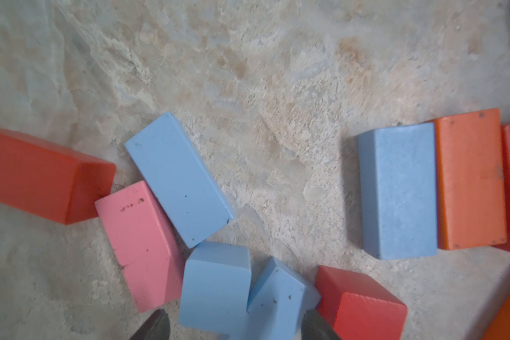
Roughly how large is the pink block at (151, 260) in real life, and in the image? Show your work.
Real span ≈ 5.8 cm
Edges: (122, 190), (168, 301)
Span in pixels = √((168 − 122)² + (301 − 190)²) = 120 px
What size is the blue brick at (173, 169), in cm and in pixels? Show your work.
Real span ≈ 5.8 cm
Edges: (147, 126), (213, 233)
Span in pixels = √((213 − 147)² + (233 − 126)²) = 126 px
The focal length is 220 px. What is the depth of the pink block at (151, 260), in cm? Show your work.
Depth = focal length × real span ÷ span in pixels = 220 × 5.8 ÷ 120 = 10.6 cm
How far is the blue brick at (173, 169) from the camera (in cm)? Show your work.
Depth = focal length × real span ÷ span in pixels = 220 × 5.8 ÷ 126 = 10.1 cm
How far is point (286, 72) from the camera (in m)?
0.12
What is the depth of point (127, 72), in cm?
12.0
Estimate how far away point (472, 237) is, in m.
0.10
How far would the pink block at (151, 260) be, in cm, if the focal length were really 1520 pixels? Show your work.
Depth = focal length × real span ÷ span in pixels = 1520 × 5.8 ÷ 120 = 73.5 cm
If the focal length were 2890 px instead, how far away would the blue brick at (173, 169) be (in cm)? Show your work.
Depth = focal length × real span ÷ span in pixels = 2890 × 5.8 ÷ 126 = 133.0 cm
